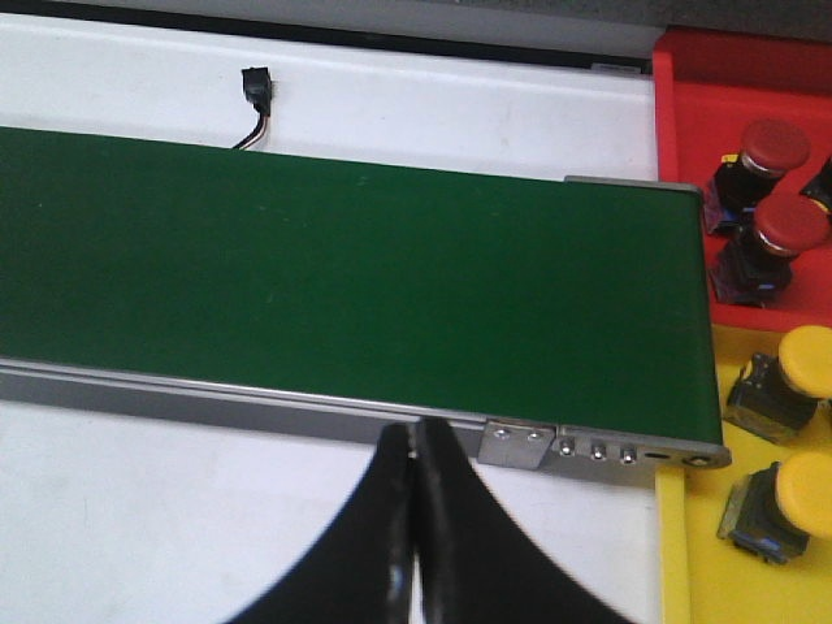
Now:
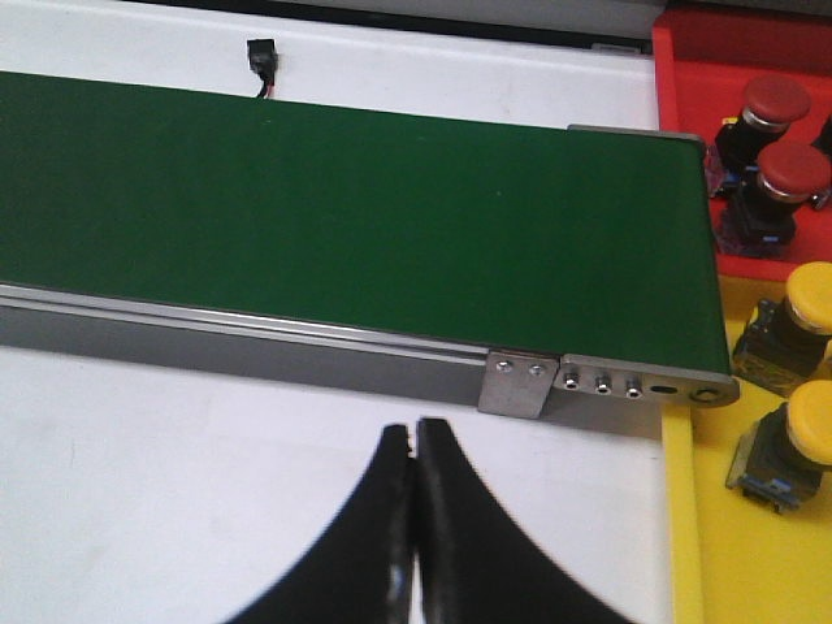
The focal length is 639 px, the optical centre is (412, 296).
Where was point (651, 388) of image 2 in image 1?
[646, 454]
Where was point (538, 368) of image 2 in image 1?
[535, 436]
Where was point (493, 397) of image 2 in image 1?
[491, 453]
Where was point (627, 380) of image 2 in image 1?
[622, 447]
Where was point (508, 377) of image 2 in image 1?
[506, 442]
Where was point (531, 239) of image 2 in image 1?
[528, 301]
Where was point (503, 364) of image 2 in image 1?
[501, 432]
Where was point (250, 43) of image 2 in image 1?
[244, 72]
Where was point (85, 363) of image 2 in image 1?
[95, 417]
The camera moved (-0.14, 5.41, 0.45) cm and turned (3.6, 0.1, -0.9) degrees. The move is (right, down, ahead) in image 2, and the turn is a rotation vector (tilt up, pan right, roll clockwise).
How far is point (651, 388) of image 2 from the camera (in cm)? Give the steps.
In image 1: (646, 454)
Lens distortion: small
Without the rotation = (646, 454) rotated by (-3.6, -0.1, 0.9) degrees = (646, 501)
Parallax in y = 501 - 388 = 113 px
Pixels from centre = 501 - 296 = 205 px
Depth = (focal length × move down - pixels from centre × move ahead) / parallax = (639 × 5.41 - 205 × 0.45) / 113 = (3456.99 - 92.25) / 113 = 3364.74 / 113 = 29.8 cm
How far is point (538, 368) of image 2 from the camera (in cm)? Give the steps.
In image 1: (535, 436)
Lens distortion: small
Without the rotation = (535, 436) rotated by (-3.6, -0.1, 0.9) degrees = (533, 481)
Parallax in y = 481 - 368 = 113 px
Pixels from centre = 481 - 296 = 185 px
Depth = (focal length × move down - pixels from centre × move ahead) / parallax = (639 × 5.41 - 185 × 0.45) / 113 = (3456.99 - 83.25) / 113 = 3373.74 / 113 = 29.9 cm
